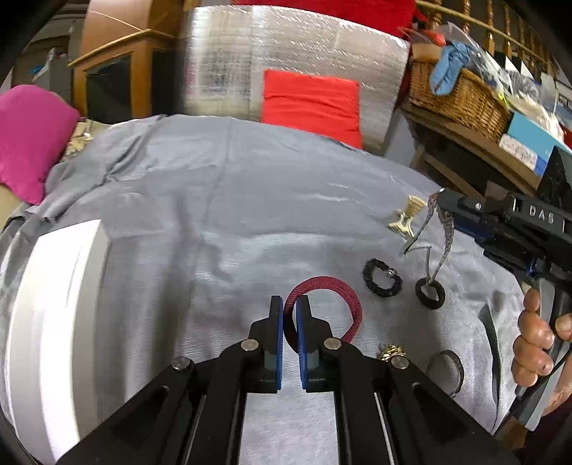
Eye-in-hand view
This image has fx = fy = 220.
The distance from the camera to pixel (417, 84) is 56 cm.
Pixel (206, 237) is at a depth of 28 cm.
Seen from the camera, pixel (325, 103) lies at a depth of 71 cm.
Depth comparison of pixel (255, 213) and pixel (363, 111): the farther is pixel (363, 111).
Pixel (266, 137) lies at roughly 57 cm from the camera.
